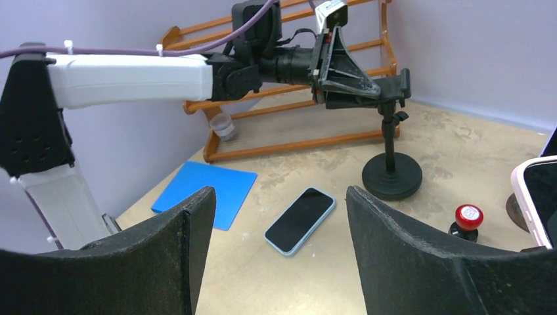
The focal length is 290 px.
> If a divider is placed between the red-capped knob and the phone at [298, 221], on which side of it in the image does the phone end up, right or left?
Left.
> Numbering the items starting from the image's left edge, which gets number 1, the phone or the red-capped knob?
The phone.
